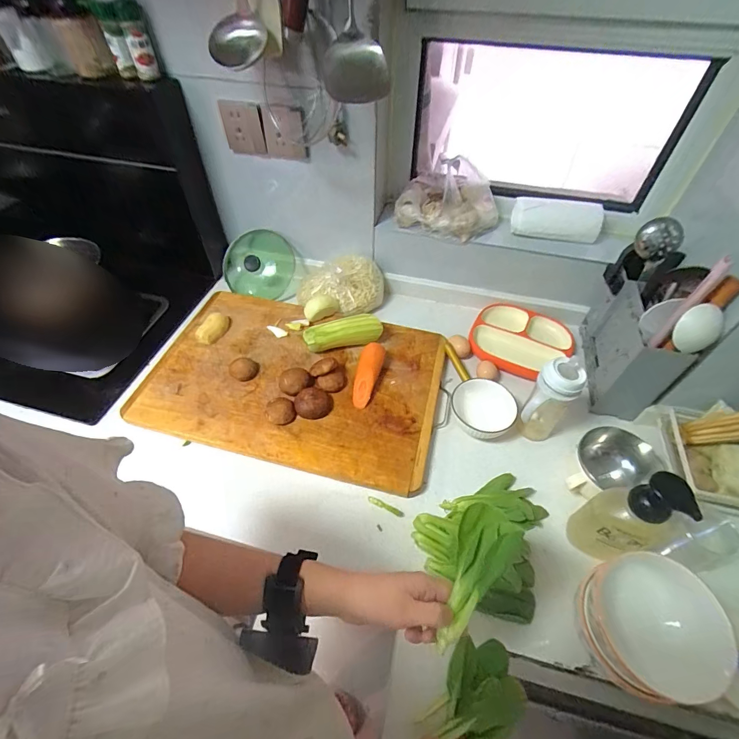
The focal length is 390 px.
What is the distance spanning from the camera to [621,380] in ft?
2.150

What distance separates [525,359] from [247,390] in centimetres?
57.7

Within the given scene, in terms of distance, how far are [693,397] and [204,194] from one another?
43.71 inches

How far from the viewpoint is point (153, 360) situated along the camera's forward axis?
0.809 meters

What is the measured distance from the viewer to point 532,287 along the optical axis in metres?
0.989

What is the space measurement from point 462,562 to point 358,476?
0.254 metres

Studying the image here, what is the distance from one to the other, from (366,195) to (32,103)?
27.90 inches

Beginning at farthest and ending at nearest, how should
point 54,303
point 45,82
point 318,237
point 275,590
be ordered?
1. point 318,237
2. point 54,303
3. point 45,82
4. point 275,590

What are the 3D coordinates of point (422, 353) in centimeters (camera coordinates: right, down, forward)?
(10.9, -3.4, 79.7)

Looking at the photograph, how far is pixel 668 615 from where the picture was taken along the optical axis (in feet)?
1.471

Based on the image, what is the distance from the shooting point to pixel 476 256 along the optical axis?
35.42 inches

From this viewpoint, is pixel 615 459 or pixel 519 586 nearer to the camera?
pixel 519 586

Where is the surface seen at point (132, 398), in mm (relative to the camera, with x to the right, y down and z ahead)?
(-440, 54, 717)

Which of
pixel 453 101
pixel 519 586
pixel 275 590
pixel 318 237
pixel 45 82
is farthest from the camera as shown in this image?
pixel 453 101

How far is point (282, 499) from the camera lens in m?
0.634

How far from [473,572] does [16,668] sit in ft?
1.140

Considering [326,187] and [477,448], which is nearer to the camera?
[477,448]

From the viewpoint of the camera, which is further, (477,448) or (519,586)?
(477,448)

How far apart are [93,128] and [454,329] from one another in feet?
2.881

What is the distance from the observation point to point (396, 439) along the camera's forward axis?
0.666 meters

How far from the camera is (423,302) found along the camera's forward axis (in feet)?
3.135

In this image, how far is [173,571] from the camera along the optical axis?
0.343 m

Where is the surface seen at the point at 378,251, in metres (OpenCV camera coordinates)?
(0.023, -0.289, 0.946)
